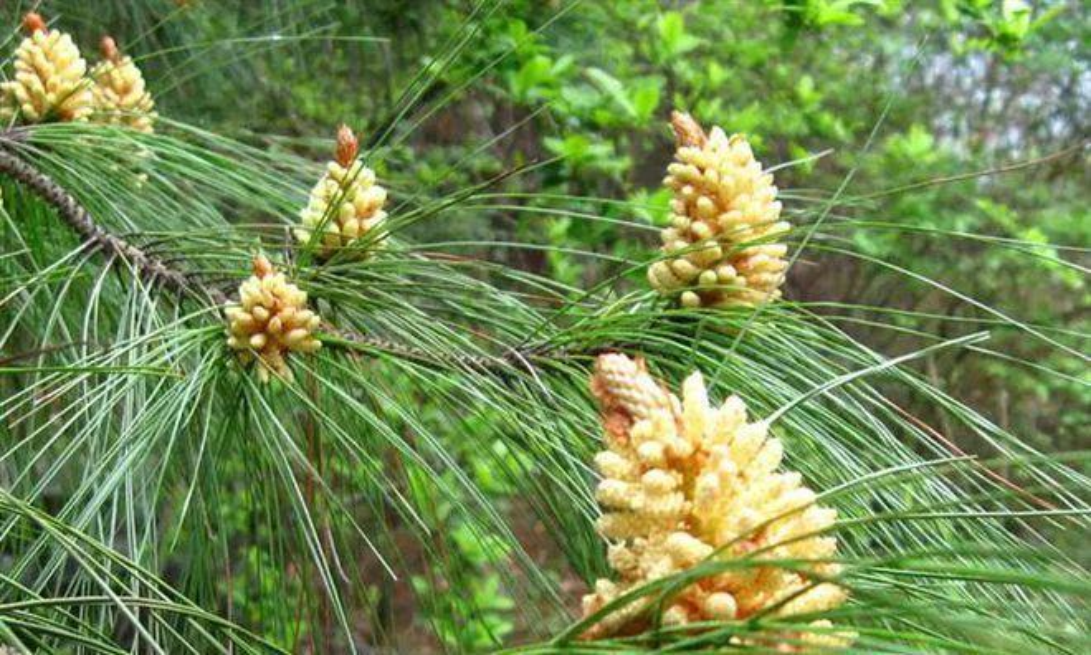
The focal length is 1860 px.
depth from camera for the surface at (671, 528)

40.1 cm

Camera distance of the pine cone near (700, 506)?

40.0 cm

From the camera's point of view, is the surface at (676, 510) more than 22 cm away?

Yes

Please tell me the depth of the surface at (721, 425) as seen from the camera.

41.3 cm

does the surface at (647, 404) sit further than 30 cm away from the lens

Yes

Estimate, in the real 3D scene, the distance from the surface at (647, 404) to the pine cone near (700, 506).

2.6 cm

